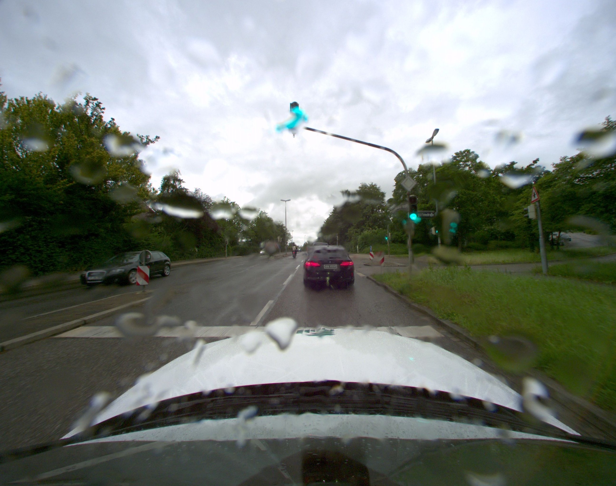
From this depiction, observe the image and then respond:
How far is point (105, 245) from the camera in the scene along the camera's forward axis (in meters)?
16.3

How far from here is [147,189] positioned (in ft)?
55.9

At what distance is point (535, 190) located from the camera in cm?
961

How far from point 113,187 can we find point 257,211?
5969cm

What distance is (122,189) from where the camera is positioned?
15855 millimetres

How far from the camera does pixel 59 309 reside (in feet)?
19.6

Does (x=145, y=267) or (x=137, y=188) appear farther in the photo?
(x=137, y=188)

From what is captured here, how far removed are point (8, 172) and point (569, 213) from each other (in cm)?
2634

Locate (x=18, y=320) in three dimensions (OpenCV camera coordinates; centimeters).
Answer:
(-607, 160, 476)

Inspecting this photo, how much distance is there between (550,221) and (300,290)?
23066 mm

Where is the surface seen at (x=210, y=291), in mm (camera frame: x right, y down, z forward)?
(-3484, 1670, 7890)

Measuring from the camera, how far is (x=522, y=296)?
380 cm

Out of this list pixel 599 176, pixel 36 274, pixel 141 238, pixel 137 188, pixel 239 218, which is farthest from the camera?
pixel 239 218

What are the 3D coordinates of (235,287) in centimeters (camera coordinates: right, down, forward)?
(-284, 166, 855)

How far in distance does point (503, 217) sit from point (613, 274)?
42.9 metres

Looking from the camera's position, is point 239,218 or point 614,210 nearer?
point 614,210

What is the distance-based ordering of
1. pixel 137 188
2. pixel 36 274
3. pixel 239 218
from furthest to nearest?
pixel 239 218
pixel 137 188
pixel 36 274

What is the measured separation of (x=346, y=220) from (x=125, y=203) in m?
43.5

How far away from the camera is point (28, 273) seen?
1177 cm

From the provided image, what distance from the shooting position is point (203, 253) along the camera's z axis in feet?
97.7

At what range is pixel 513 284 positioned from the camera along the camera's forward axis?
5.15m

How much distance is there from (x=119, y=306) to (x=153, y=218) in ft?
70.0

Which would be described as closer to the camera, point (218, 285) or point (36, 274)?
point (218, 285)
